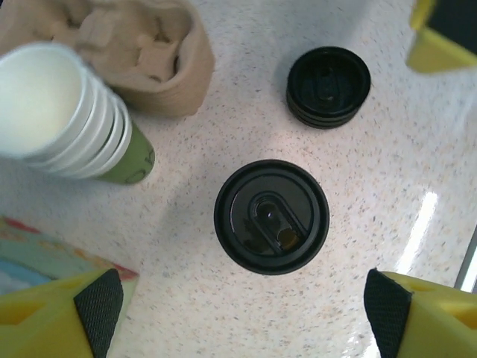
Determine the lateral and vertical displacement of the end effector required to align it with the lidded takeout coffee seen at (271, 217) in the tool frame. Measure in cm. 2.1 right, 5.1 down
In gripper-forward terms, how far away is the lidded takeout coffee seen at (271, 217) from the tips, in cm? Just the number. 11.2
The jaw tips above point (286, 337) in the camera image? yes
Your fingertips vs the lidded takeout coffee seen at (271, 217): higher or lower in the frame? lower
